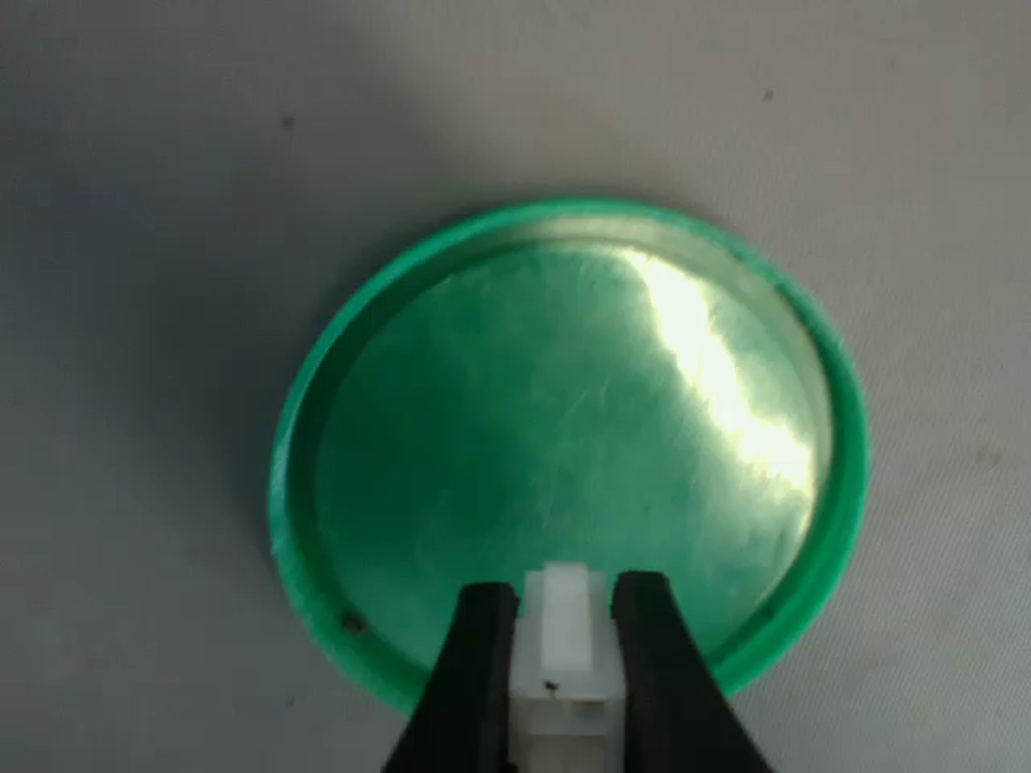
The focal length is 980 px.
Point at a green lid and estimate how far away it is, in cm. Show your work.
Position in the image: (563, 437)
Edge pixels: (272, 468), (867, 435)
Size in pixels = sqrt((867 - 272)**2 + (468 - 435)**2) = 596 px
Actual size ~ 8.8 cm
Distance from the camera = focal length * actual size / size in pixels = 980 * 8.8 / 596 = 14.5 cm
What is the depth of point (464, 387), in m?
0.141
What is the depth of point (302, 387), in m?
0.135
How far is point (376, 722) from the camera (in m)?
0.164
